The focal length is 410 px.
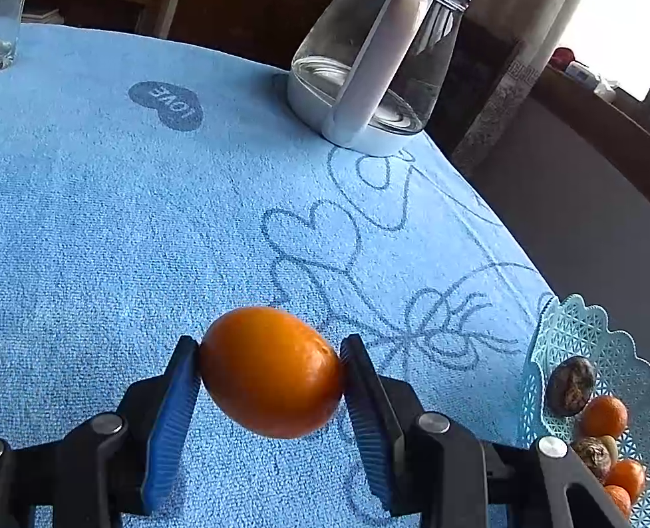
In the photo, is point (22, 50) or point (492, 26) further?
point (492, 26)

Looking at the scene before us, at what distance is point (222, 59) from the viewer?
39.1cm

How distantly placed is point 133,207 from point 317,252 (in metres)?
0.110

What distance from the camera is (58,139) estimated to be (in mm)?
206

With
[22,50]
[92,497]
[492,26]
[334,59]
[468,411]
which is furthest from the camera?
[492,26]

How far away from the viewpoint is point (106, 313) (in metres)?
0.157

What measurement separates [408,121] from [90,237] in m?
0.305

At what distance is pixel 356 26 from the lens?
0.353 meters

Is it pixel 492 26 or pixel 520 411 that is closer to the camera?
pixel 520 411

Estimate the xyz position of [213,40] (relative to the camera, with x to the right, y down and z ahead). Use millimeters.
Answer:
(-459, -967, 1534)

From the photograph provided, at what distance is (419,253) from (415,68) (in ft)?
0.581

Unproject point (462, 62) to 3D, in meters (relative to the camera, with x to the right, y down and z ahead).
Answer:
(0.396, -0.541, 0.986)

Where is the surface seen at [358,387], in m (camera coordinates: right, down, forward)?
(0.009, 0.031, 0.100)

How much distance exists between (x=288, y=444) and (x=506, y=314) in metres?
0.216

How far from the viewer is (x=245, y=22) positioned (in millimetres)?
1507

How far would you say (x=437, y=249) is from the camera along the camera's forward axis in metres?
0.314

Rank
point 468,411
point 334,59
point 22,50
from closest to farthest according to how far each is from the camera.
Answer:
1. point 468,411
2. point 22,50
3. point 334,59

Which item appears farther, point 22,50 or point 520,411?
point 22,50

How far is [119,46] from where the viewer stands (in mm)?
321

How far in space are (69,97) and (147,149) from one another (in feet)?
0.285

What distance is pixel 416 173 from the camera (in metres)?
0.399

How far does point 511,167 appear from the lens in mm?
1004

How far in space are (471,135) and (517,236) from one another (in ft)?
0.962
